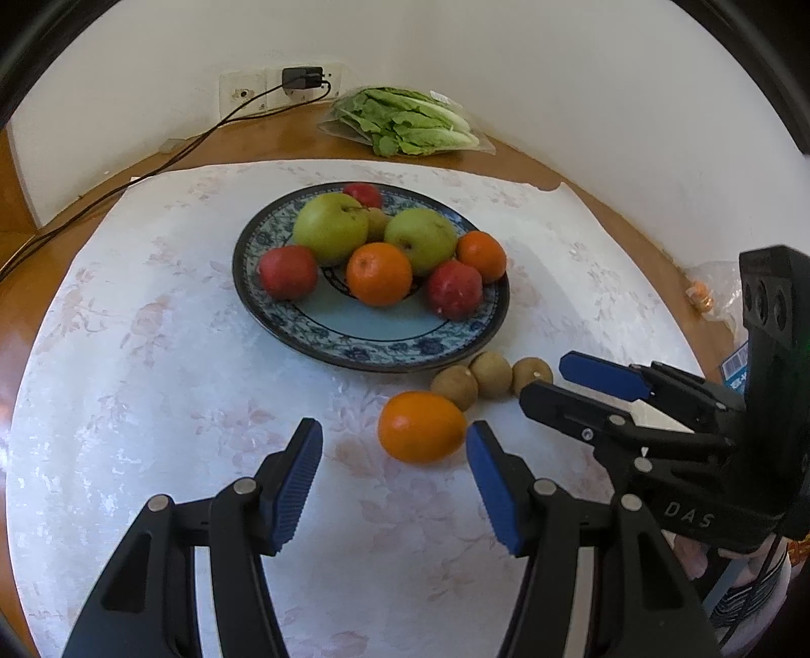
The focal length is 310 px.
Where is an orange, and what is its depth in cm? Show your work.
Location: (420, 428)
Edge pixels: (419, 463), (424, 391)
Span in the image = √((424 - 419)² + (463 - 391)²) = 72 px
True span ≈ 3.0 cm
Distance from the camera = focal length × true span / span in the image = 310 × 3.0 / 72 = 12.9 cm
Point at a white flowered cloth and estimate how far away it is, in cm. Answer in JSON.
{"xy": [153, 384], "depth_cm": 12.6}
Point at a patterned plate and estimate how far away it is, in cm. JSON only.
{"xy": [330, 327], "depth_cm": 16.2}
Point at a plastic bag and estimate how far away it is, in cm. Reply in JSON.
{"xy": [398, 122], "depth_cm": 31.2}
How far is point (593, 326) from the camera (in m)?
0.219
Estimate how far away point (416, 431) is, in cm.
11.9
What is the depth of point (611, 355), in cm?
20.6
